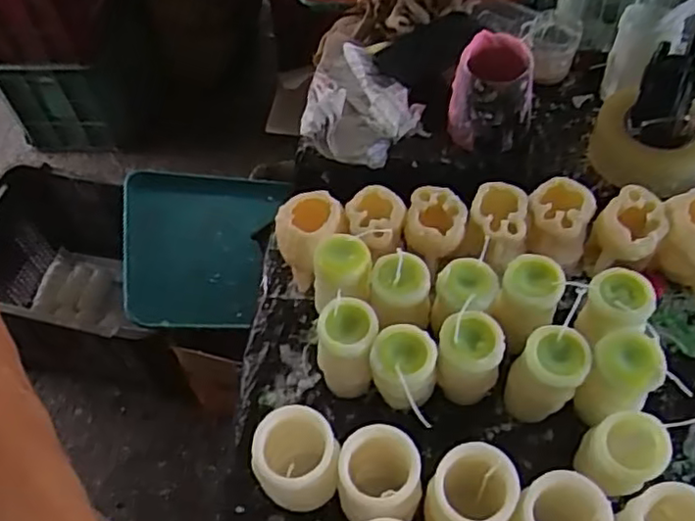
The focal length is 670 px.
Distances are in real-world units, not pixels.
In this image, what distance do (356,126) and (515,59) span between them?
0.203m

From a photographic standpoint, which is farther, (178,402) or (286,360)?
(178,402)

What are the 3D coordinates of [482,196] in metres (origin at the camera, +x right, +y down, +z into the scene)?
(0.137, -0.065, 0.674)

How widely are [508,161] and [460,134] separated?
6.9 centimetres

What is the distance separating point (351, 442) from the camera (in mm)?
500

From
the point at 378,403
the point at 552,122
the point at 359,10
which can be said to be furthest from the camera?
the point at 359,10

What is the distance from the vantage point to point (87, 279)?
1588mm

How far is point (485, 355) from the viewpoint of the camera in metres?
0.542

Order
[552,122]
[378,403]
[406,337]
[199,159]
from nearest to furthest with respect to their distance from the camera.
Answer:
[406,337] → [378,403] → [552,122] → [199,159]

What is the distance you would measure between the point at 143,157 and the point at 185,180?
2.050ft

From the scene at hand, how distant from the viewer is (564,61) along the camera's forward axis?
2.807 ft

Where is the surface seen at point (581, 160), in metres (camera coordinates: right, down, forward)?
(0.282, -0.121, 0.801)

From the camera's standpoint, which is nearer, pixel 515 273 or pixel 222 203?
pixel 515 273

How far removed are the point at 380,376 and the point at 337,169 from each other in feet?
1.234

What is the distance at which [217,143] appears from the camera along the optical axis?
1.963m

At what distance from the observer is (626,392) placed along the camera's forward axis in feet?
1.721

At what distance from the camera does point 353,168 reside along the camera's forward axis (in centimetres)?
83.5

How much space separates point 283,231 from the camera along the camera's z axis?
0.669 meters

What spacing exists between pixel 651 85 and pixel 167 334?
0.846m

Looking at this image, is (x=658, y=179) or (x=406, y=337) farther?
(x=658, y=179)

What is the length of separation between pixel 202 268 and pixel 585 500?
93.5 cm

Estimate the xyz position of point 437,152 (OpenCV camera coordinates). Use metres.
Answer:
(0.111, -0.133, 0.820)

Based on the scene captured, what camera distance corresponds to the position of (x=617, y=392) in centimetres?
52.7
